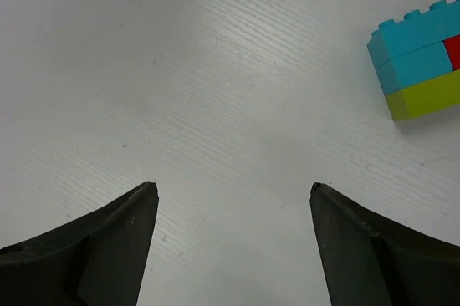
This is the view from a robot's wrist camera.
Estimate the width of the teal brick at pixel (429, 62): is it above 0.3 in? Yes
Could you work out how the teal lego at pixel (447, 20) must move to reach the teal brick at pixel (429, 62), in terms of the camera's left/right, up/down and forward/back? Left 0.4 in, down 1.0 in and forward 0.1 in
